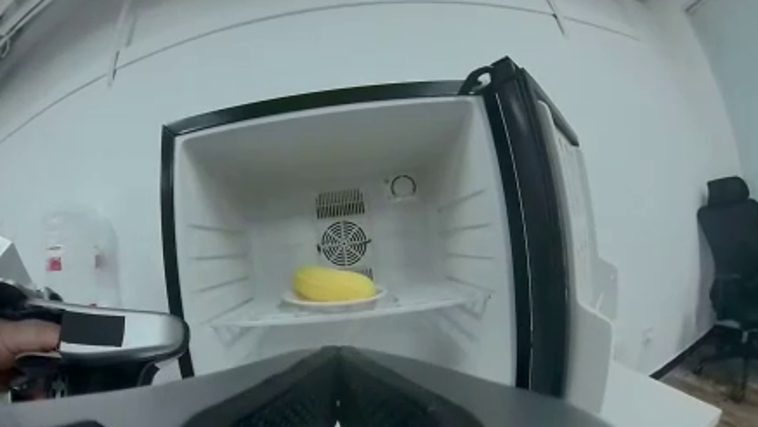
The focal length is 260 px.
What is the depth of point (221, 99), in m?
1.015
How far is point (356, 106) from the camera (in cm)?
27.4
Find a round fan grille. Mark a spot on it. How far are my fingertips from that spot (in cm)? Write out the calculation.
Where the fingertips would meet: pixel (326, 339), depth ≈ 10.7 cm
Round fan grille: pixel (344, 245), depth ≈ 45.9 cm
Ahead = object depth - fingertip depth = 45.9 - 10.7 = 35.2 cm
Right of the fingertips ≈ 1.0 cm
Down from the fingertips ≈ -0.1 cm
Straight-line distance = √(ahead² + right² + down²) = √(35.2² + 1.0² + (-0.1)²) = 35.2 cm
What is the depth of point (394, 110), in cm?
28.2
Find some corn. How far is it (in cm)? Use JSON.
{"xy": [333, 287], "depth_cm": 31.7}
